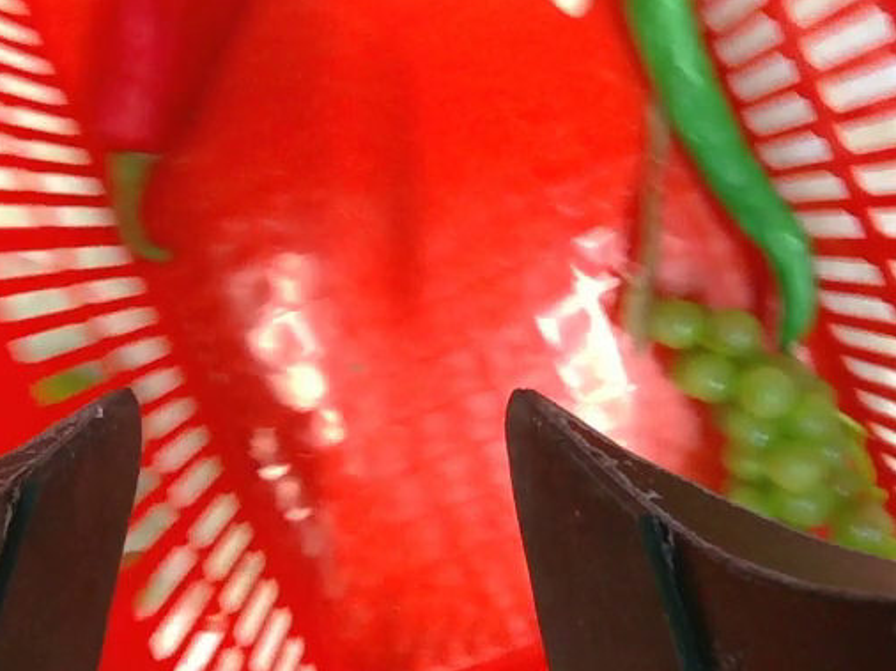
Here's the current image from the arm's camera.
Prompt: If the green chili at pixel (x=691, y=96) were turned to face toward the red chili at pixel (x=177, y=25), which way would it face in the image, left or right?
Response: Left

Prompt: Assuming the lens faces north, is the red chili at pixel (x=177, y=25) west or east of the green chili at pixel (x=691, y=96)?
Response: West

